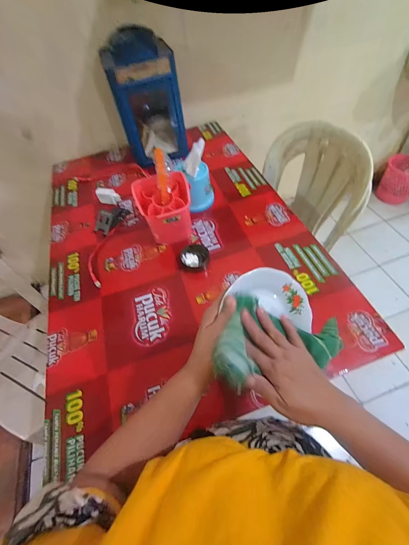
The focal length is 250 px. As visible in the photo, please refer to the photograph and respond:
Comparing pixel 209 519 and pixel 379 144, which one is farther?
pixel 379 144

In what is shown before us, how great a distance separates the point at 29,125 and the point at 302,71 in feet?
5.175

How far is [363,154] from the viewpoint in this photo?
2.452ft

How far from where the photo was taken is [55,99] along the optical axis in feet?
3.701

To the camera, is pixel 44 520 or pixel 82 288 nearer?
pixel 44 520

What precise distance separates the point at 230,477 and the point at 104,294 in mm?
605

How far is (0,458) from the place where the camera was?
1.192 meters

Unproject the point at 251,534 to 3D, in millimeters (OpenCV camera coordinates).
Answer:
(35, 196, 187)

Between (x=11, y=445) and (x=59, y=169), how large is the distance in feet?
4.445

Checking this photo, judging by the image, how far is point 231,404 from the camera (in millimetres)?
536

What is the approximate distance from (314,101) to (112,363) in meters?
1.920

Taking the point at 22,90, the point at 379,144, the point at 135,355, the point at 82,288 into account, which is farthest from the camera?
the point at 379,144

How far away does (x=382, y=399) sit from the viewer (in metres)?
1.185

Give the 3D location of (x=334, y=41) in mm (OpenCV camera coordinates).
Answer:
(739, -1309, 1418)

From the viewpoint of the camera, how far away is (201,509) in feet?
0.671

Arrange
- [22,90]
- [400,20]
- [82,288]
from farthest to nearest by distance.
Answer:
[400,20] → [22,90] → [82,288]

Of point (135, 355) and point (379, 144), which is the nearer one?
point (135, 355)

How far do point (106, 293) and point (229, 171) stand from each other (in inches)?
26.60

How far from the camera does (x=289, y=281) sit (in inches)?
15.42

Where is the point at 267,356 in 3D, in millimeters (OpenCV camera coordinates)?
(85, 114, 339)

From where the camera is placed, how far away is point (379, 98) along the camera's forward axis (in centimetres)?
150.9

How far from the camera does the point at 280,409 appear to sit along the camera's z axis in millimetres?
316

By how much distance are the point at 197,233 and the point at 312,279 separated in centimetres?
38.0
